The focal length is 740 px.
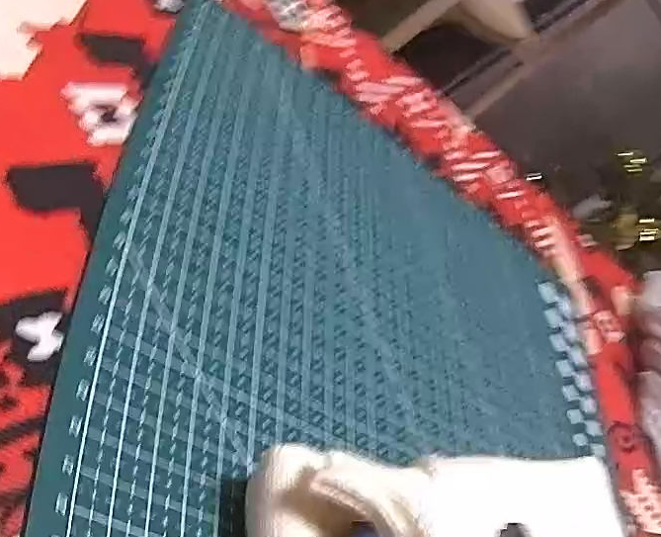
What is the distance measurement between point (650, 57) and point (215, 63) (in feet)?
4.956

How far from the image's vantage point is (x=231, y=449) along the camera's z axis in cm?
19.7

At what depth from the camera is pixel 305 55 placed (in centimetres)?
35.9

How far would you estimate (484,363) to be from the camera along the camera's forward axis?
1.073ft

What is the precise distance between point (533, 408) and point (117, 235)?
21.8cm

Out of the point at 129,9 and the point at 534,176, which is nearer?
the point at 129,9

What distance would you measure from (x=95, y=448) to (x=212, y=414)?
41mm

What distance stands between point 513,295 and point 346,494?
9.82 inches

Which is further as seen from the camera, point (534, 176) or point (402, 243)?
point (534, 176)

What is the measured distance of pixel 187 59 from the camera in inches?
10.93

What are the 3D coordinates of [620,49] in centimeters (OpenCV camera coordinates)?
(63.4, -51.2, 152.4)

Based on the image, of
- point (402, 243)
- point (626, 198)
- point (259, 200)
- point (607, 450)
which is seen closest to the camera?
point (259, 200)

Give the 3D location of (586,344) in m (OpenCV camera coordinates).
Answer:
(0.158, 0.045, 0.434)

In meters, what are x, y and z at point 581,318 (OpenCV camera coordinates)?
(0.159, 0.030, 0.448)

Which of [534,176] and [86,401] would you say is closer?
[86,401]

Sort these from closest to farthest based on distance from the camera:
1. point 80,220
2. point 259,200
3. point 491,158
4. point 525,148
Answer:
point 80,220, point 259,200, point 491,158, point 525,148

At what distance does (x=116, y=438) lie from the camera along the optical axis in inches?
6.77

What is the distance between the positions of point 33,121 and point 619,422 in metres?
0.359

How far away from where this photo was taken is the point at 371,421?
0.813ft

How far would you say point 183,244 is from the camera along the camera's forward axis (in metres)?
0.226

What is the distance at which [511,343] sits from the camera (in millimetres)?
356

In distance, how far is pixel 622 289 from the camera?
0.557m

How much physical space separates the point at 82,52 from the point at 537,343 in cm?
26.9
